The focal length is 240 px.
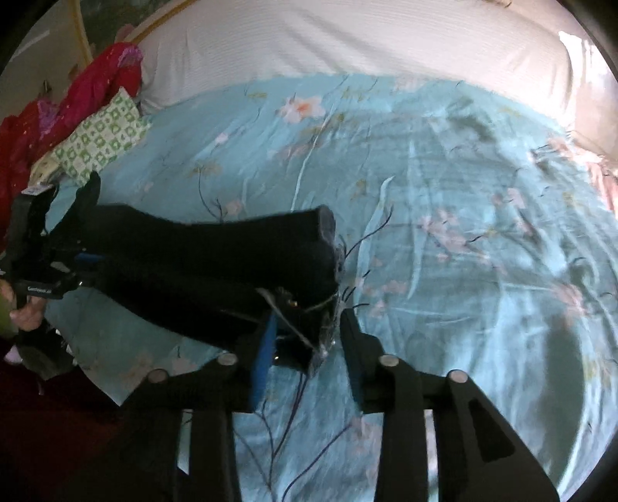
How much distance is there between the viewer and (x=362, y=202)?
0.713 ft

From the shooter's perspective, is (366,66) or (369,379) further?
(366,66)

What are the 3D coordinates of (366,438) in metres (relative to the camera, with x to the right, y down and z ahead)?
(0.032, 0.101, 0.098)

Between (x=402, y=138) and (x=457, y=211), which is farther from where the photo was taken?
(x=402, y=138)

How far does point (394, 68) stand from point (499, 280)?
0.510 m

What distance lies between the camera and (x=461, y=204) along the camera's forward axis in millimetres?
194

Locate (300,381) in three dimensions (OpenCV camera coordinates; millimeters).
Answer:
(-4, 77, 128)

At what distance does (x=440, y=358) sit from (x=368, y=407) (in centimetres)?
7.6

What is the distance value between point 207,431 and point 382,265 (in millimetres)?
152

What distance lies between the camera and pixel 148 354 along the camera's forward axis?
0.161 m

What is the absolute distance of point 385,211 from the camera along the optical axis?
0.205 meters

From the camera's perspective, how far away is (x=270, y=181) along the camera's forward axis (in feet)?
0.958

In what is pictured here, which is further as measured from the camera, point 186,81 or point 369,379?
point 186,81

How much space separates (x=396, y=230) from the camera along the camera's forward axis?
0.615 feet

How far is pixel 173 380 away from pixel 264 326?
0.153ft

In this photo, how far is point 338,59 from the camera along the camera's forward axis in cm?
41.1

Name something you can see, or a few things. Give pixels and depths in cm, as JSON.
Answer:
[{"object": "floral bed", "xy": [444, 185], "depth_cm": 21.4}]

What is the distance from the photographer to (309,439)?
0.340 ft
